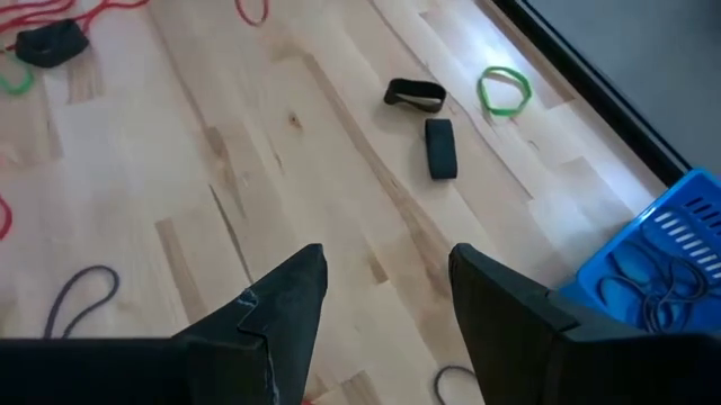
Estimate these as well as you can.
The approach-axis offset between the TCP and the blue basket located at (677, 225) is 17.1 centimetres.
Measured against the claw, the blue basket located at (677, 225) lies right.
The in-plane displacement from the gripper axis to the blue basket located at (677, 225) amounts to 24.6 centimetres right and 6.7 centimetres down.
